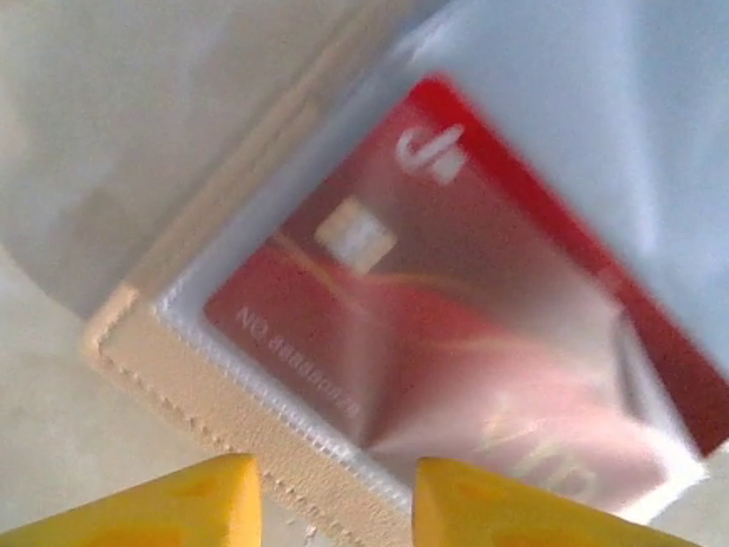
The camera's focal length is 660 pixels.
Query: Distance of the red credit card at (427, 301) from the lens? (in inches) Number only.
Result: 4.3
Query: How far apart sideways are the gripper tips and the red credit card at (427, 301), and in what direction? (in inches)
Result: right by 0.6
